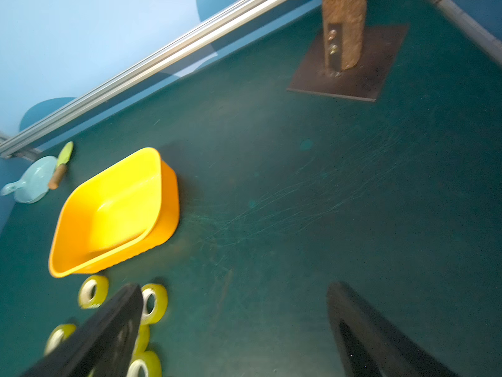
To set a sponge in the opposite half of the image from the yellow roll at (144, 341), should the robot put it in the left or right half?
[1] right
[2] left
[1]

If I rotate the picture 90 degrees clockwise, is the gripper above or below the yellow roll at (144, 341)?
[1] above
[2] below
[2]

When the gripper slides sideways to push the tape roll at (94, 288), which side of the gripper trails, right or left, from the camera's view?
[1] left
[2] right
[2]

